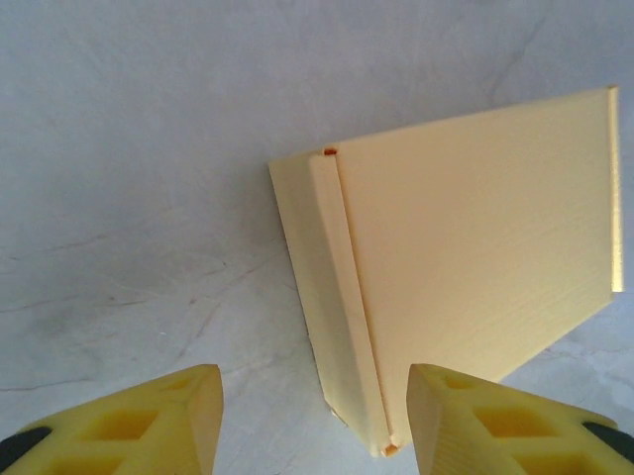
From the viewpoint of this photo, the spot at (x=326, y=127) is 151 millimetres away.
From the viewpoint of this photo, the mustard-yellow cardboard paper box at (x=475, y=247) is 137 millimetres away.
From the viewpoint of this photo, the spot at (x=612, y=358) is 279 millimetres away.
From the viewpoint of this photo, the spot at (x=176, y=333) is 133 millimetres away.
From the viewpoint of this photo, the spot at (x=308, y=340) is 157 millimetres away.
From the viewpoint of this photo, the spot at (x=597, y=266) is 177 millimetres away.
